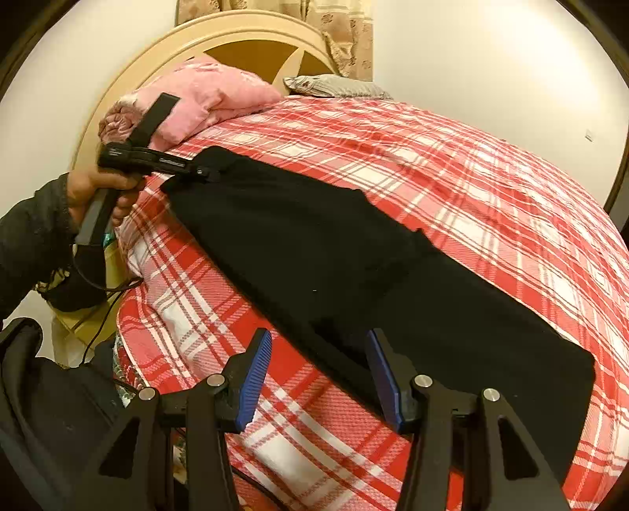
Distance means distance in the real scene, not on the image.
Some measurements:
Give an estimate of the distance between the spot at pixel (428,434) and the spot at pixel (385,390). approx. 3.0 cm
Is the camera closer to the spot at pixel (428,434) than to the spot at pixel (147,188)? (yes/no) yes
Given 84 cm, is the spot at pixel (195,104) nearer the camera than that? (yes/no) yes
